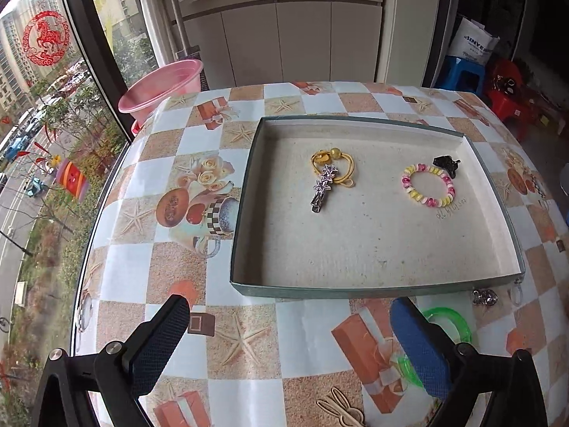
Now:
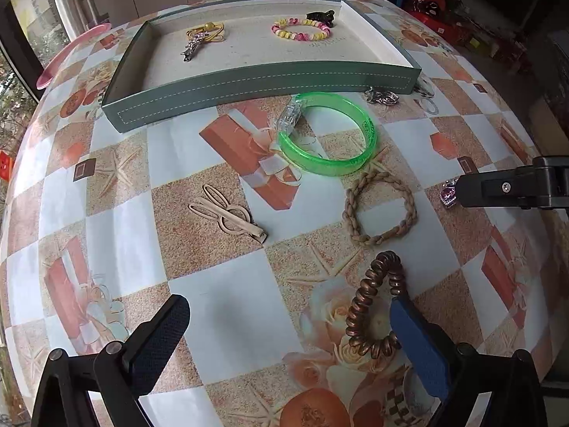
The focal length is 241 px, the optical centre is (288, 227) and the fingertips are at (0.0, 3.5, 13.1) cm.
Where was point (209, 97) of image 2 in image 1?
[344, 293]
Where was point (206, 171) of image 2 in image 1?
[335, 374]
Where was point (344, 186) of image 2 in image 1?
[433, 397]
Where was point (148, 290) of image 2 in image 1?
out of view
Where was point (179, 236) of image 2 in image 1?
[305, 422]
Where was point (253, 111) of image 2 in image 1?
[381, 314]
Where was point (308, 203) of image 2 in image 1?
[405, 408]
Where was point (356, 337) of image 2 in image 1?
out of view
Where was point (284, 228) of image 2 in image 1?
[384, 426]
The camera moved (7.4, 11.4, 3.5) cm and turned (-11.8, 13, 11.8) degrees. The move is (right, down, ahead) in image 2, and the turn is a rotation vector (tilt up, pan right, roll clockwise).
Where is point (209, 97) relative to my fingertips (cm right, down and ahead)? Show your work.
Same point in image 1: (344, 293)
Lens distortion: too large to triangulate
Depth ≈ 16.7 cm
Right of the camera ≈ -6.4 cm
Down from the camera ≈ -10.6 cm
From the fingertips = (right, down, depth) - fingertips = (-6.4, -10.6, 16.7) - (0.0, 3.5, 13.1) = (-6.4, -14.1, 3.6) cm
Between the fingers? no
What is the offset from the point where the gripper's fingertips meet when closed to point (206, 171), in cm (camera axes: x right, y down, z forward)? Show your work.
Same point in image 1: (335, 374)
Lens distortion: too large to triangulate
Depth ≈ 15.7 cm
Right of the camera ≈ -5.7 cm
Down from the camera ≈ -3.9 cm
From the fingertips = (right, down, depth) - fingertips = (-5.7, -3.9, 15.7) - (0.0, 3.5, 13.1) = (-5.7, -7.4, 2.6) cm
Between the fingers? no
